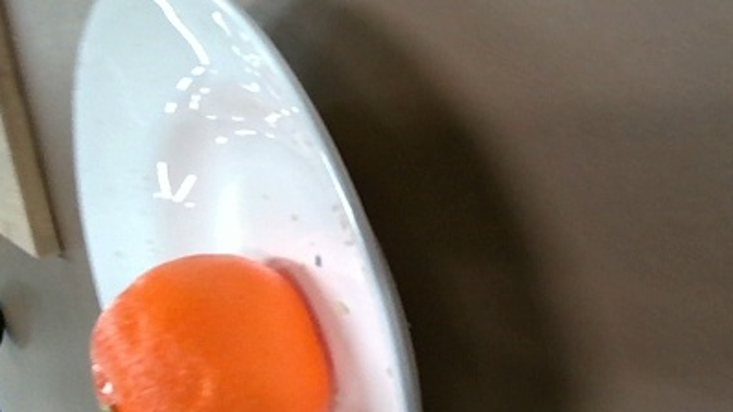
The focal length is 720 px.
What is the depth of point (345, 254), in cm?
19.4
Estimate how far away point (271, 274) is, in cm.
20.8
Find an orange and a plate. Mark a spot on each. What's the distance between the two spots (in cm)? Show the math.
Orange: pixel (212, 374), depth ≈ 18.3 cm
Plate: pixel (203, 146), depth ≈ 22.7 cm
Gap across the image ≈ 6.9 cm
Depth gap = 22.7 − 18.3 = 4.4 cm
Total distance = √(gap across the image² + depth gap²) = √(6.9² + 4.4²) = 8.2 cm
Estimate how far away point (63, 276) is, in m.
0.523
